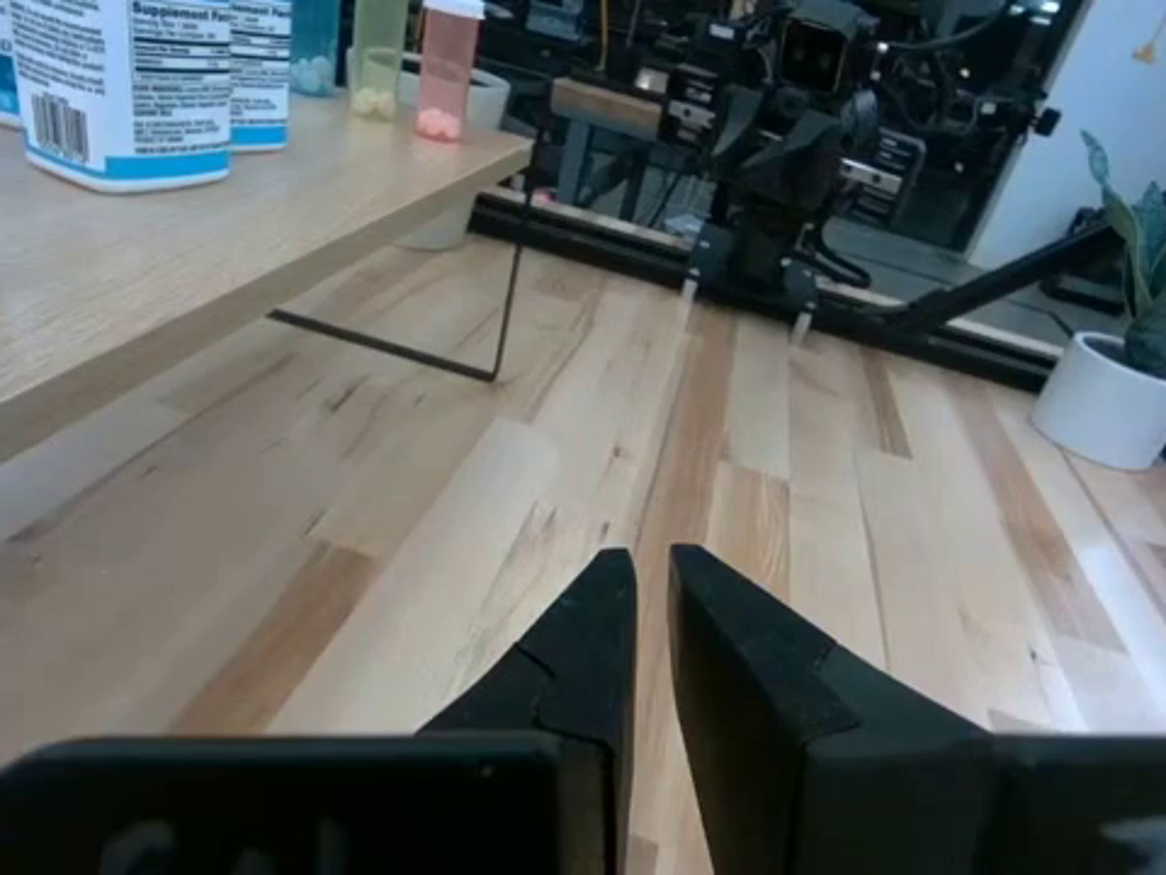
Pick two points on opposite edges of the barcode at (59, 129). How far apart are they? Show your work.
Actual size ≈ 1.6 cm
Edge pixels: (57, 94), (62, 157)
Apparent size = sqrt((62 - 57)^2 + (157 - 94)^2) = 63 px
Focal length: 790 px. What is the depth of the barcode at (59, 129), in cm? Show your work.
Depth = focal length * actual size / apparent size = 790 * 1.6 / 63 = 20.1 cm
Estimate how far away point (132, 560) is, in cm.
30.5
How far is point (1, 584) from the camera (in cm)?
28.1
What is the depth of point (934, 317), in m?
0.714
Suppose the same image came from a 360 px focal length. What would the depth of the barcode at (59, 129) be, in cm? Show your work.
Depth = focal length * actual size / apparent size = 360 * 1.6 / 63 = 9.1 cm
